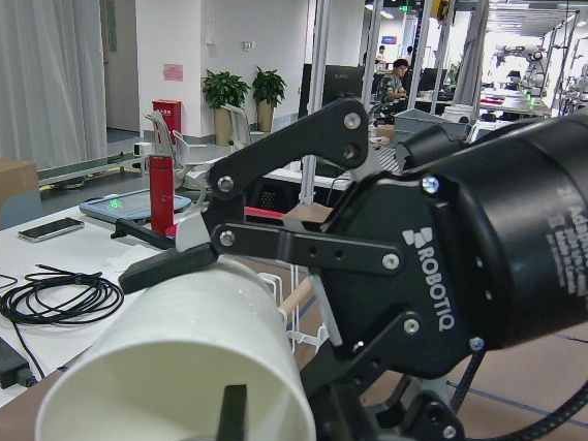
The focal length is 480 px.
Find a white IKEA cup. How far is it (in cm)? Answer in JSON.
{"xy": [141, 399], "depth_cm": 19.8}
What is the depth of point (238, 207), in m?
0.17
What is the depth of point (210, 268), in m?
0.19
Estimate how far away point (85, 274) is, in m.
1.06
